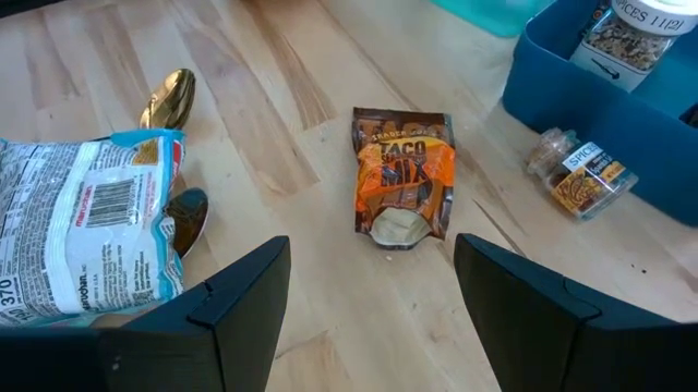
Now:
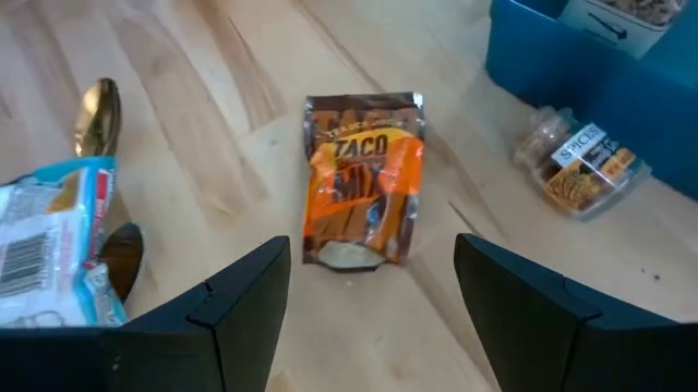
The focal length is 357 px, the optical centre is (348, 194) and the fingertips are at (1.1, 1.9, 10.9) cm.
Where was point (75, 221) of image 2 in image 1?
[158, 174]
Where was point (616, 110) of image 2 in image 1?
[611, 134]
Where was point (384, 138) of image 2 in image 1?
[422, 143]
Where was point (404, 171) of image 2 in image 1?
[442, 166]
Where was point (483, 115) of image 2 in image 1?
[501, 137]
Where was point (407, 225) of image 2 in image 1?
[446, 207]
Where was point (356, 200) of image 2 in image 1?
[403, 185]
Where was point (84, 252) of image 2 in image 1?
[164, 199]
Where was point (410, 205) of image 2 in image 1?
[447, 192]
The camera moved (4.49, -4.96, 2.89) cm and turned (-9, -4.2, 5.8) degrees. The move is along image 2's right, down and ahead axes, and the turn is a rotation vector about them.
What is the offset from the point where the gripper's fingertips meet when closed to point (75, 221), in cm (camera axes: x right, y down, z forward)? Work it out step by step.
Match in image 1: (158, 174)
Lens distortion: small
With the camera's turn undone = (158, 174) rotated by (9, 4.2, -5.8) degrees = (184, 136)
Parallax in x = 184 - 75 = 109 px
Pixels from centre = 184 - 348 = -164 px
Depth = (focal length * move right - pixels from centre * move ahead) / parallax = (357 * 4.49 - (-164) * 2.89) / 109 = (1602.93 - (-473.96)) / 109 = 2076.89 / 109 = 19.1 cm
Right of the camera ~ -14.8 cm
Down from the camera ~ 1.5 cm
From the fingertips = (right, down, depth) - fingertips = (-14.8, 1.5, 19.1) - (1.1, 1.9, 10.9) = (-15.9, -0.4, 8.2) cm
Between the fingers? no
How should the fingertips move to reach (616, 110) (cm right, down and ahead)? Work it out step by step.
Match in image 1: (611, 134)
Lens distortion: small
With the camera's turn undone = (611, 134) rotated by (9, 4.2, -5.8) degrees = (657, 37)
Parallax in y = 37 - 110 = -73 px
Pixels from centre = 37 - 194 = -157 px
Depth = (focal length * move down - pixels from centre * move ahead) / parallax = (357 * (-4.96) - (-157) * 2.89) / (-73) = (-1770.72 - (-453.73)) / (-73) = -1316.99 / (-73) = 18.0 cm
Right of the camera ~ 13.7 cm
Down from the camera ~ -4.3 cm
From the fingertips = (right, down, depth) - fingertips = (13.7, -4.3, 18.0) - (1.1, 1.9, 10.9) = (12.6, -6.2, 7.1) cm
Between the fingers? no
